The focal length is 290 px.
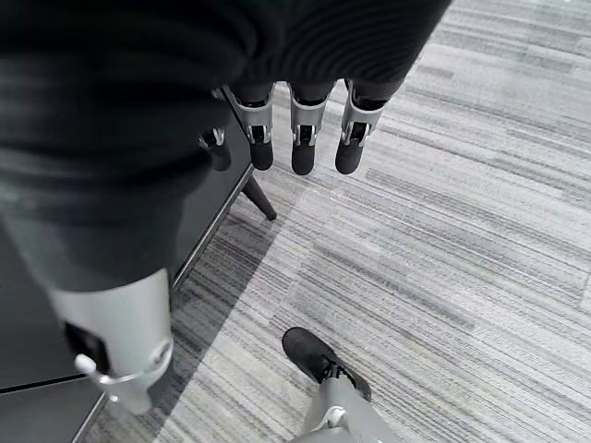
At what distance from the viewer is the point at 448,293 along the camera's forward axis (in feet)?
1.834

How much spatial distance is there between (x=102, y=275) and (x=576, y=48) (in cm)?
102.5

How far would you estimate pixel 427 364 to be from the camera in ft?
1.740

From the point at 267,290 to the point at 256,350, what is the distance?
124 mm

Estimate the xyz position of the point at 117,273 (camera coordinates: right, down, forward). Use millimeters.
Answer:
(-37, 9, 67)

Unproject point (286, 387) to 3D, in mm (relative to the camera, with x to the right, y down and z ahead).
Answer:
(12, 294, 571)

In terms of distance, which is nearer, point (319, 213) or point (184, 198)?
point (184, 198)

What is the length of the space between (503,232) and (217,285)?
23.70 inches

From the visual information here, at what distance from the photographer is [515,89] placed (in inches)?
25.76

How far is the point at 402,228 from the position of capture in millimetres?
618

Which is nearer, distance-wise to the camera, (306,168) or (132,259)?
(132,259)

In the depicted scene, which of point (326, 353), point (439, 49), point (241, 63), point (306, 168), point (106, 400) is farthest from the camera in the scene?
point (439, 49)

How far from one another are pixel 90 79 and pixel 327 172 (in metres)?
0.686

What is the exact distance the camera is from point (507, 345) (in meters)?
0.511

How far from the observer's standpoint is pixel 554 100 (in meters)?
0.626

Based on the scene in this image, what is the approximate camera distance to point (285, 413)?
55.6 cm

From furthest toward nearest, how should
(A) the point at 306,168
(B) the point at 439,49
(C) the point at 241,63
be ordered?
1. (B) the point at 439,49
2. (A) the point at 306,168
3. (C) the point at 241,63

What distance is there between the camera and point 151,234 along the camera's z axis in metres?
0.068

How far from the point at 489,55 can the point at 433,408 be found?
0.790m

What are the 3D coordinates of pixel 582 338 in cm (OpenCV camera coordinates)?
(51.0, 17.3, 48.6)

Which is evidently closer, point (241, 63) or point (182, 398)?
point (241, 63)

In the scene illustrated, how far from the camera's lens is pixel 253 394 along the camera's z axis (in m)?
0.580

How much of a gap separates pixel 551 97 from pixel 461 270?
1.461ft
